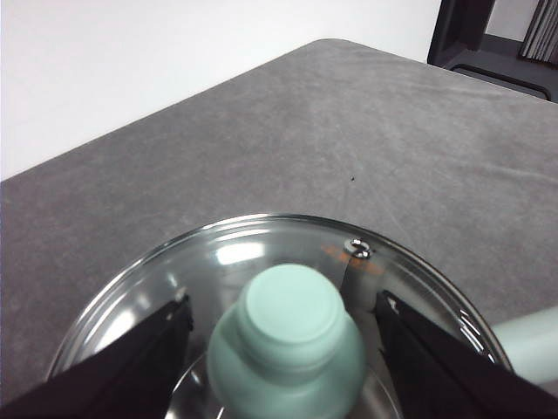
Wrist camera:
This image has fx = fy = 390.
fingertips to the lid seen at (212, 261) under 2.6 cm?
no
